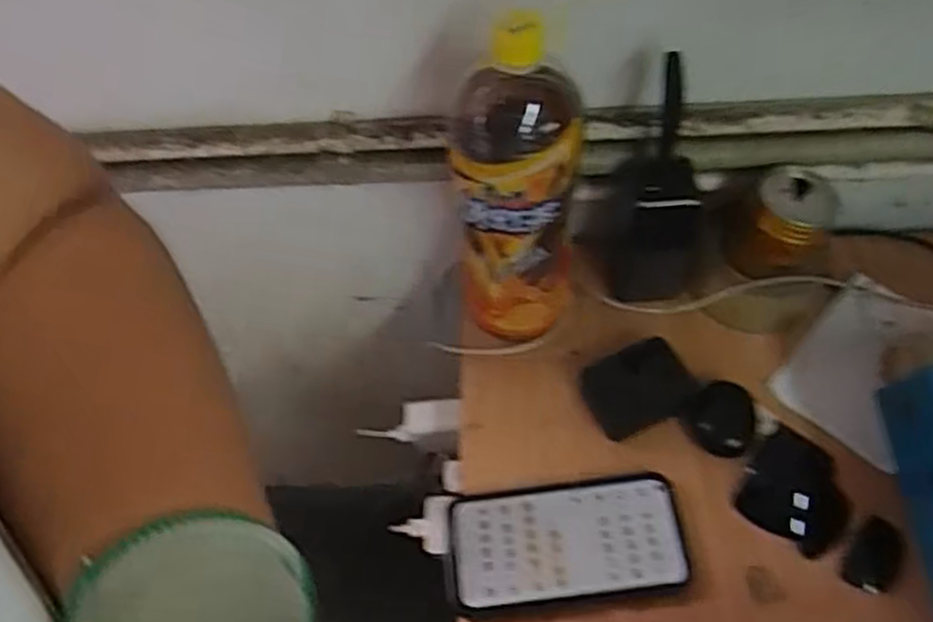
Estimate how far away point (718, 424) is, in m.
0.57
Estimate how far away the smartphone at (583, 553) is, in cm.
53.8
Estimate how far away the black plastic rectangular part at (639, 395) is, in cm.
60.2
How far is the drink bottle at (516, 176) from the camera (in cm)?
54.2
